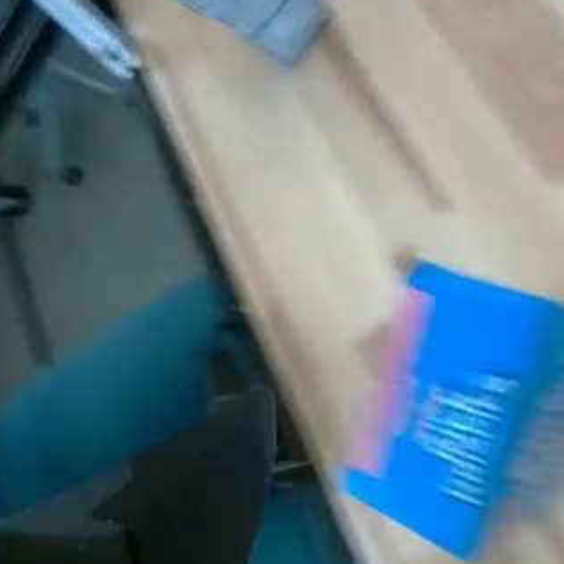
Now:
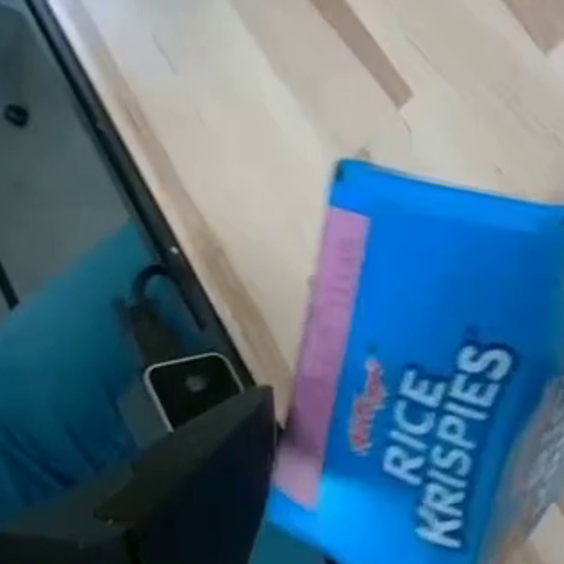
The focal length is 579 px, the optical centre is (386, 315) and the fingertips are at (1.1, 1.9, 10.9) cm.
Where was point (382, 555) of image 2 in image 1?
[429, 511]
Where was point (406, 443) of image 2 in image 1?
[451, 435]
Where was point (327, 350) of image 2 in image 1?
[400, 374]
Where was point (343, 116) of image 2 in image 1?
[397, 217]
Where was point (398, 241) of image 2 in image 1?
[452, 312]
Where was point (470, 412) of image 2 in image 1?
[492, 416]
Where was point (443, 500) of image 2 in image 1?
[471, 472]
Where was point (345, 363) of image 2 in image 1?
[410, 382]
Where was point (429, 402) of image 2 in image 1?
[464, 409]
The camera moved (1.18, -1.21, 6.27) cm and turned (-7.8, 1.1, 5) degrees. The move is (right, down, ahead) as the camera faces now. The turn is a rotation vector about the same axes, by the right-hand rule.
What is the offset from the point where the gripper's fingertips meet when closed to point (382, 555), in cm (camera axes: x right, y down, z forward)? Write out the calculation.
Match in image 1: (429, 511)
Lens distortion: small
With the camera's turn undone = (429, 511) rotated by (7.8, -1.1, -5) degrees = (429, 423)
Parallax in y = 423 - 555 = -132 px
Pixels from centre = 423 - 315 = 108 px
Depth = (focal length * move down - pixels from centre * move ahead) / parallax = (579 * (-1.21) - 108 * 6.27) / (-132) = (-700.59 - 677.16) / (-132) = -1377.75 / (-132) = 10.4 cm
Right of the camera = (x - centre x) * depth / focal length = (382 - 386) * 10.4 / 579 = -0.1 cm
Down from the camera = (y - centre y) * depth / focal length = (555 - 315) * 10.4 / 579 = 4.3 cm
Offset = (right, down, depth) - fingertips = (-0.1, 4.3, 10.4) - (1.1, 1.9, 10.9) = (-1.2, 2.4, -0.5) cm
Between the fingers? no
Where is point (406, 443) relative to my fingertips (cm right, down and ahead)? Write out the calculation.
Match in image 1: (451, 435)
Lens distortion: small
With the camera's turn undone = (451, 435) rotated by (7.8, -1.1, -5) degrees = (445, 349)
Parallax in y = 349 - 443 = -94 px
Pixels from centre = 349 - 315 = 34 px
Depth = (focal length * move down - pixels from centre * move ahead) / parallax = (579 * (-1.21) - 34 * 6.27) / (-94) = (-700.59 - 213.18) / (-94) = -913.77 / (-94) = 9.7 cm
Right of the camera = (x - centre x) * depth / focal length = (406 - 386) * 9.7 / 579 = 0.3 cm
Down from the camera = (y - centre y) * depth / focal length = (443 - 315) * 9.7 / 579 = 2.1 cm
Offset = (right, down, depth) - fingertips = (0.3, 2.1, 9.7) - (1.1, 1.9, 10.9) = (-0.8, 0.2, -1.2) cm
Between the fingers? yes
